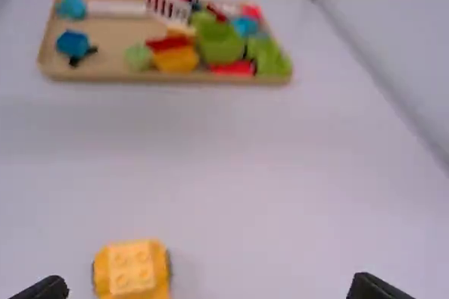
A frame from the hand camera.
> Left or right of the claw is the wooden tray near x=106, y=65?
left
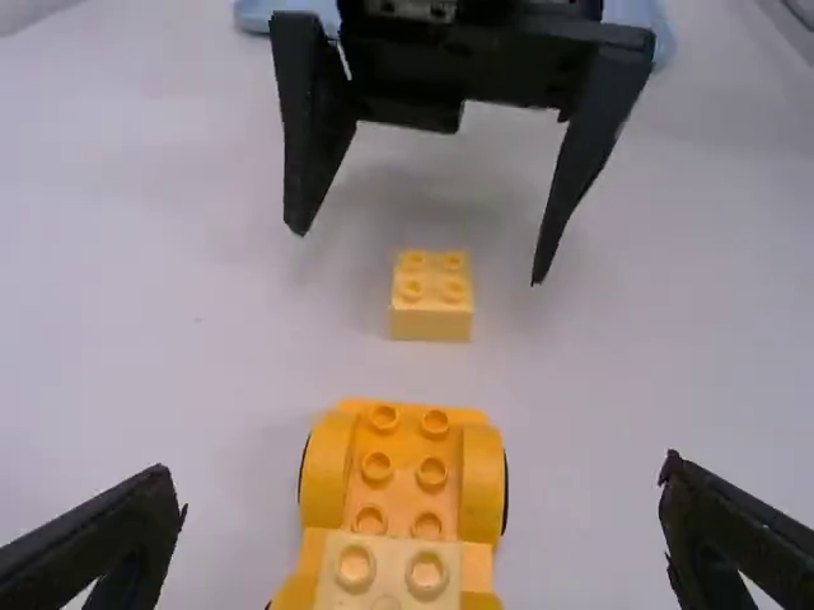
> Left or right of the claw is the curved yellow brick near x=326, y=467?
left
